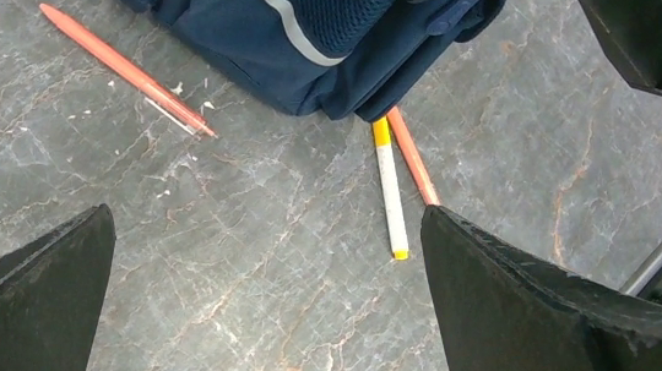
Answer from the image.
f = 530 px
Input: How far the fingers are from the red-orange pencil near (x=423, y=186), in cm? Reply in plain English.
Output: The red-orange pencil near (x=423, y=186) lies roughly 32.2 cm from the fingertips.
